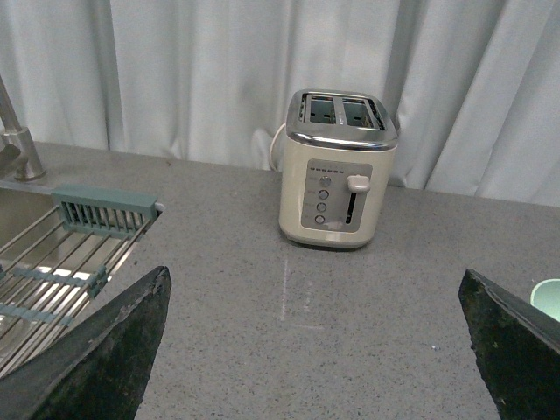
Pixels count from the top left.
viewer distance to the spot at (518, 129) = 630 mm
range the spot at (437, 299) to the spot at (122, 401) = 472 mm
viewer distance to the spot at (442, 226) = 620 mm
closest to lens, the spot at (243, 114) or the spot at (437, 299) = The spot at (437, 299)
dist the spot at (437, 283) to the spot at (442, 226) = 158 mm
camera depth of the spot at (437, 283) = 498 mm
sensor-to-spot at (122, 401) distance = 77 mm
the spot at (484, 275) range from camera = 518 mm
